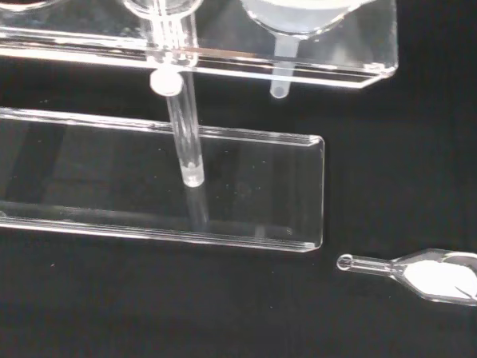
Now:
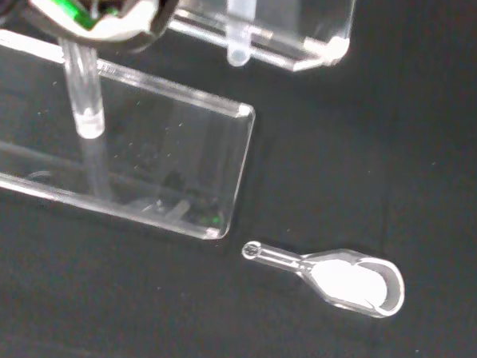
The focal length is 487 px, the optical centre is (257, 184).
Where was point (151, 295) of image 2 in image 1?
[265, 310]
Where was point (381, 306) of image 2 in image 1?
[476, 295]
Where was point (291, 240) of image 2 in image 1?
[379, 246]
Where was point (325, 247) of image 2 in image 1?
[412, 248]
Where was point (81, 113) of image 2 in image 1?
[187, 166]
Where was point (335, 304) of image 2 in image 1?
[432, 300]
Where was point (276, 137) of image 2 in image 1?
[348, 158]
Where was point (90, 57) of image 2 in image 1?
[192, 118]
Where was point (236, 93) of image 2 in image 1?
[305, 127]
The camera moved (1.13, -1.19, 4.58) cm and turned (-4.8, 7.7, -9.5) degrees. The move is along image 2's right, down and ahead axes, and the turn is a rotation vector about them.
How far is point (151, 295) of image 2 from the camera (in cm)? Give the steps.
Match in image 1: (265, 310)
Lens distortion: small
With the camera's turn undone = (265, 310) rotated by (4.8, -7.7, 9.5) degrees = (183, 263)
Parallax in x = 183 - 151 = 32 px
Pixels from centre = 183 - 257 = -74 px
Depth = (focal length * move right - pixels from centre * move ahead) / parallax = (487 * 1.13 - (-74) * 4.58) / 32 = (550.31 - (-338.92)) / 32 = 889.23 / 32 = 27.8 cm
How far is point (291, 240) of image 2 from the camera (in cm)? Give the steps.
Match in image 1: (379, 246)
Lens distortion: small
With the camera's turn undone = (379, 246) rotated by (4.8, -7.7, 9.5) degrees = (303, 217)
Parallax in y = 217 - 240 = -23 px
Pixels from centre = 217 - 184 = 33 px
Depth = (focal length * move down - pixels from centre * move ahead) / parallax = (487 * (-1.19) - 33 * 4.58) / (-23) = (-579.53 - 151.14) / (-23) = -730.67 / (-23) = 31.8 cm
